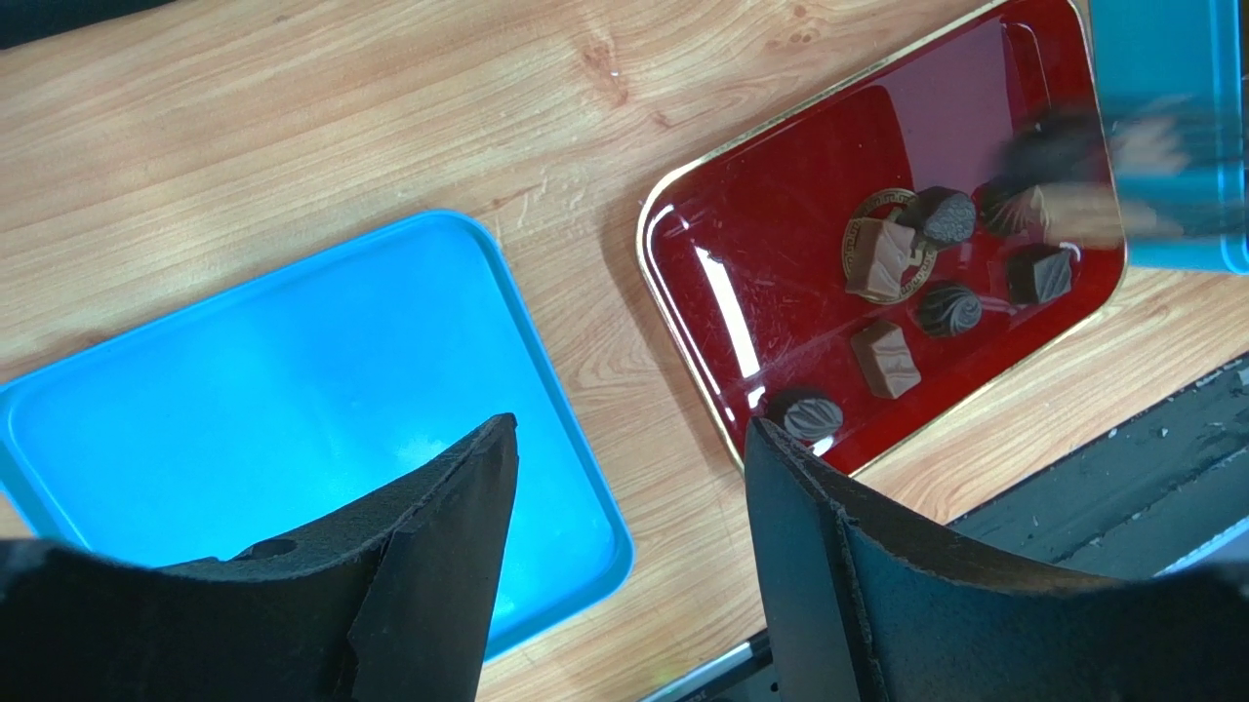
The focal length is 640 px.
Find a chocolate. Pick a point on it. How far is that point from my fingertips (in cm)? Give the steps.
Where the fingertips would meet: pixel (630, 438), depth ≈ 14.9 cm
Chocolate: pixel (878, 344), depth ≈ 29.7 cm
Ahead = object depth - fingertip depth = 29.7 - 14.9 = 14.8 cm
Right of the fingertips ≈ 11.6 cm
Down from the fingertips ≈ -2.5 cm
Straight-line distance = √(ahead² + right² + down²) = √(14.8² + 11.6² + (-2.5)²) = 19.0 cm
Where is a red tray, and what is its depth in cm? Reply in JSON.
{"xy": [904, 130], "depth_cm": 29.4}
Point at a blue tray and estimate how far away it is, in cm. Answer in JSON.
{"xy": [219, 425], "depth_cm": 23.6}
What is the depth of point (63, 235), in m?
0.212
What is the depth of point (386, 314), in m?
0.245
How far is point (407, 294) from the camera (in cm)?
24.6
